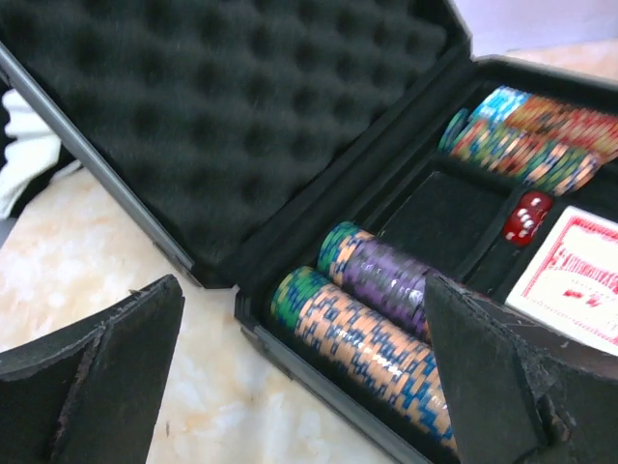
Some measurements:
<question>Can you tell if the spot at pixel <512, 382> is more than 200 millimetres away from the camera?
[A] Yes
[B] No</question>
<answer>[B]</answer>
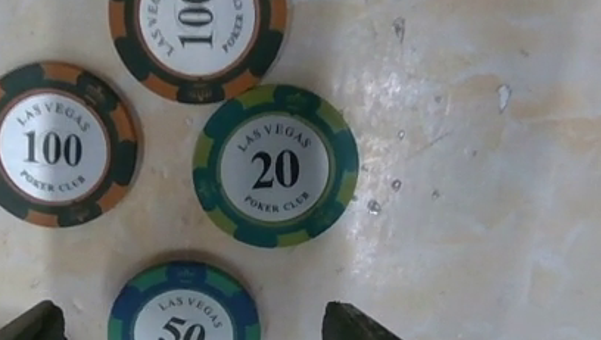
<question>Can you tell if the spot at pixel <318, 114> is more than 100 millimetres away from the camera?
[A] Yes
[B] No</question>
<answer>[A]</answer>
